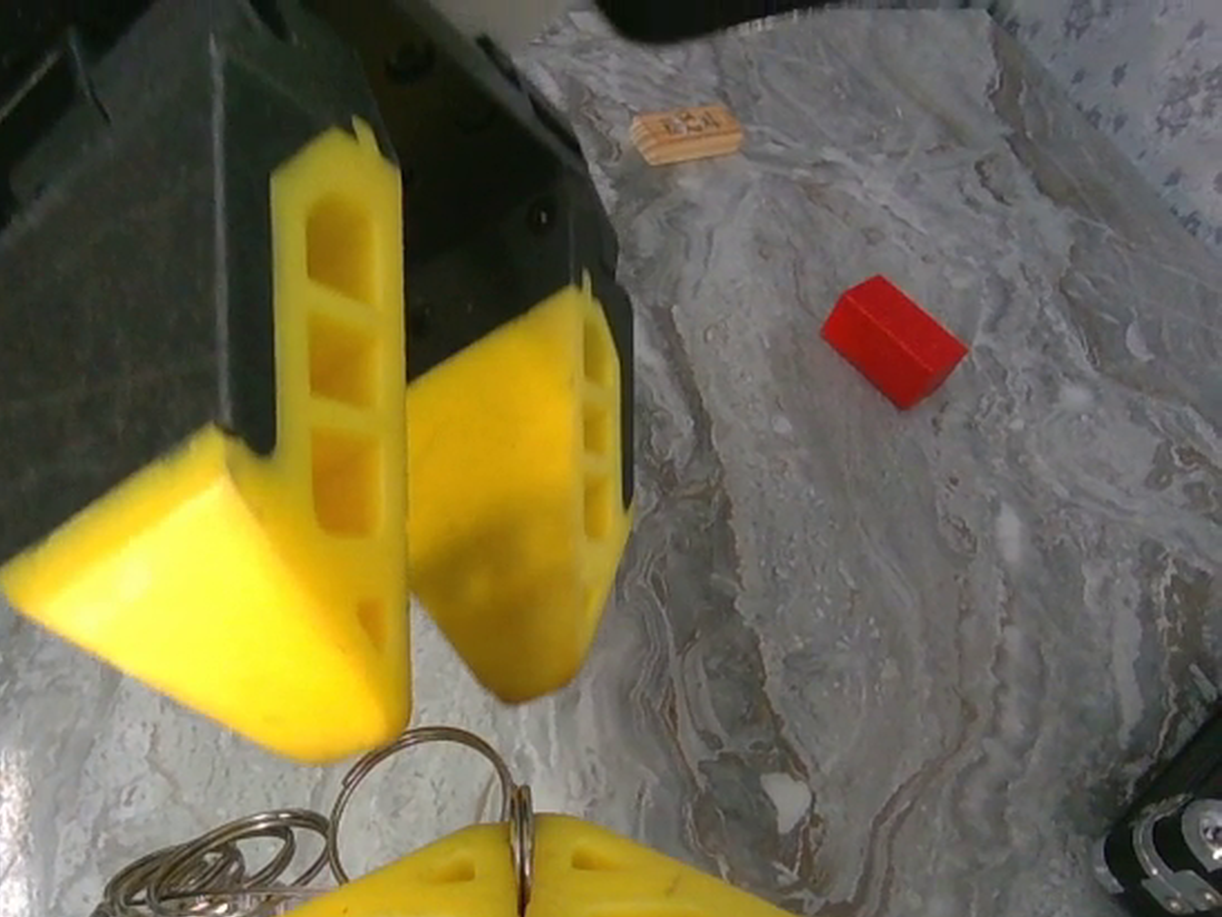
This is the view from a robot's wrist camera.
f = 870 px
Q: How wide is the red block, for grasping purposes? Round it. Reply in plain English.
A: The estimated width of the red block is 4 cm.
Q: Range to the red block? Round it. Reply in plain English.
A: Measured from the camera, the red block is 42 cm away.
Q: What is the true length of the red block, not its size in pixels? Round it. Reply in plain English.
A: The maximum extent of the red block is roughly 6 cm.
